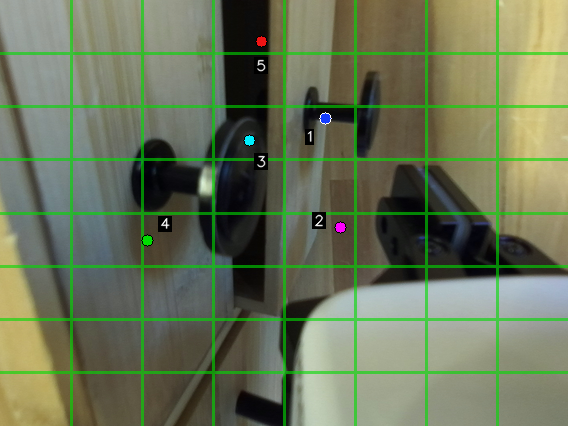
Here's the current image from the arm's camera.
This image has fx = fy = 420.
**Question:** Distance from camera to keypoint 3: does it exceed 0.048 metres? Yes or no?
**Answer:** Yes

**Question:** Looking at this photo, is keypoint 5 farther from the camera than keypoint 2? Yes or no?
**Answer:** No

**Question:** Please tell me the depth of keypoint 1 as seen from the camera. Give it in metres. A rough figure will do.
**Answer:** 0.16

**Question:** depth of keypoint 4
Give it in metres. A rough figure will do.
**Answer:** 0.10

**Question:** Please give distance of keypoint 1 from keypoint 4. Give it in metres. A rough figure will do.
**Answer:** 0.09

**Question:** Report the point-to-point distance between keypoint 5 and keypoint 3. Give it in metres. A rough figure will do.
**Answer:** 0.05

